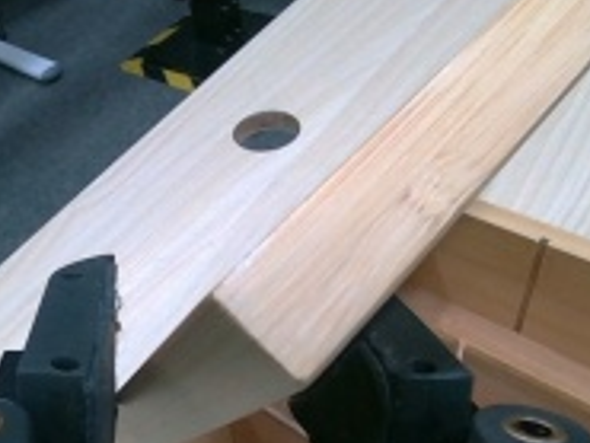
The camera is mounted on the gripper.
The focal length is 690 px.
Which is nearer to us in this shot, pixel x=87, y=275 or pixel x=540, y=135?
pixel x=87, y=275
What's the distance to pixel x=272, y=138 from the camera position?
53.0 cm
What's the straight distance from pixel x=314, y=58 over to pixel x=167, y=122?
13.7 cm
